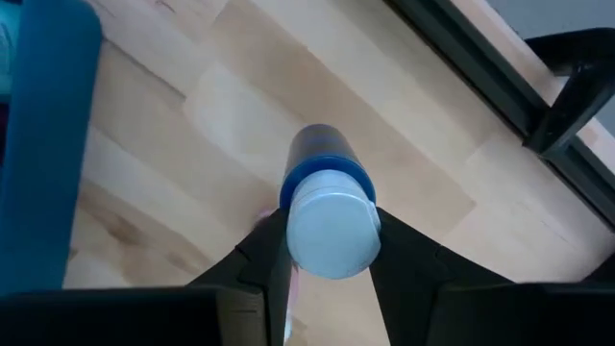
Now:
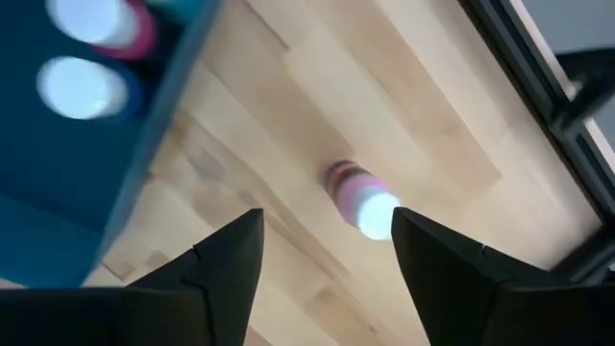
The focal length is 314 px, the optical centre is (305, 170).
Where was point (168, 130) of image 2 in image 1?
[78, 205]
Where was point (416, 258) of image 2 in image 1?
on the gripper
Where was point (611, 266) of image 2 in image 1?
out of view
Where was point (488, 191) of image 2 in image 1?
[462, 223]
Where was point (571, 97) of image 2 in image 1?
[551, 100]
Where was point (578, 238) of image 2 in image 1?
[593, 262]
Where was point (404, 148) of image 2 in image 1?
hidden
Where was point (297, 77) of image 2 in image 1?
[203, 127]
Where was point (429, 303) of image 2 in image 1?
on the gripper
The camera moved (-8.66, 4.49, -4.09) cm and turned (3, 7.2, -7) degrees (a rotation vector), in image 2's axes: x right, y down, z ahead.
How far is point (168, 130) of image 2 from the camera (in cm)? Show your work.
In image 1: (78, 205)
Lens distortion: small
Corrected for the turn = (78, 205) rotated by (-3, -7.2, 7) degrees = (6, 193)
Parallax in x = 6 - 168 = -162 px
Pixels from centre = 6 - 305 = -299 px
Depth = (focal length · move right - pixels from centre · move ahead) / parallax = (314 · (-8.66) - (-299) · (-4.09)) / (-162) = (-2719.24 - 1222.91) / (-162) = -3942.15 / (-162) = 24.3 cm
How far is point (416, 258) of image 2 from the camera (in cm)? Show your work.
In image 1: it moves with the camera, so can't triangulate
Depth ≈ 8.9 cm
